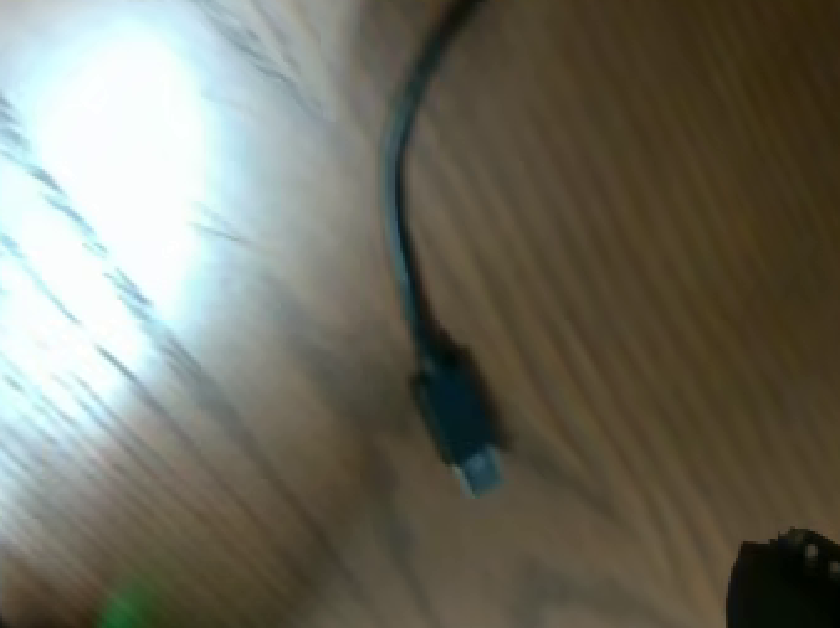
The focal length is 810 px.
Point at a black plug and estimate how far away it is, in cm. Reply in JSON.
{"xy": [451, 393], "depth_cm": 21.5}
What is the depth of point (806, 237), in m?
0.20
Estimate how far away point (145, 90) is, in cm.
18.2
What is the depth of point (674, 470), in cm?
22.9
